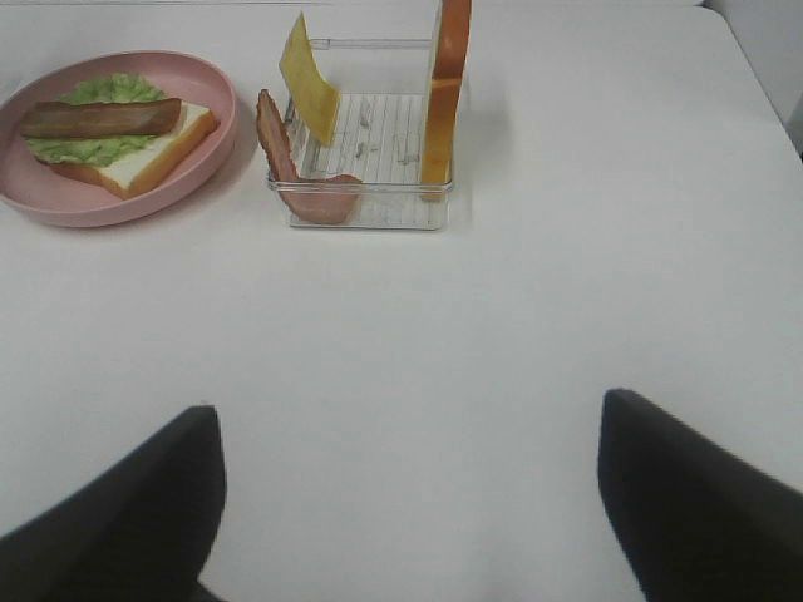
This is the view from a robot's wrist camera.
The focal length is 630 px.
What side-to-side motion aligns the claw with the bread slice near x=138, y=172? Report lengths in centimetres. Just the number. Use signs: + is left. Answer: +19.2
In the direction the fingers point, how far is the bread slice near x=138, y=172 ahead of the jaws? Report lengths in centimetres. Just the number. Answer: 38.0
